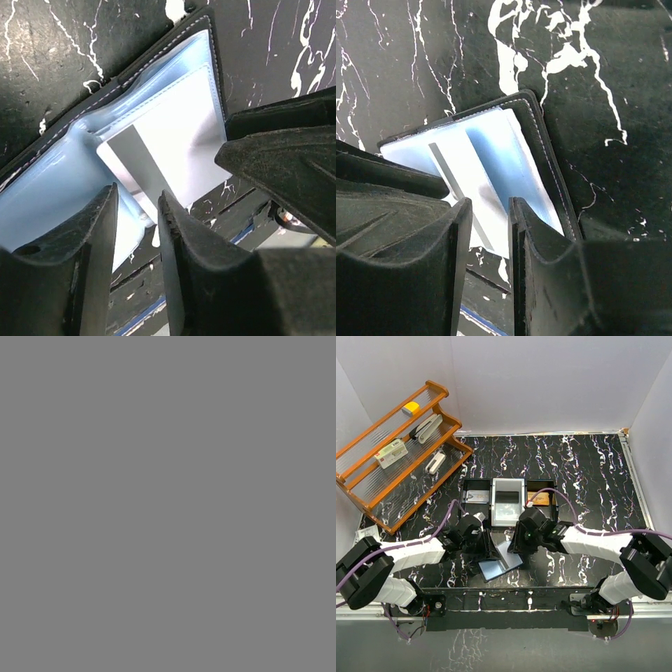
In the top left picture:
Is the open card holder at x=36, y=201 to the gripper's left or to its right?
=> left
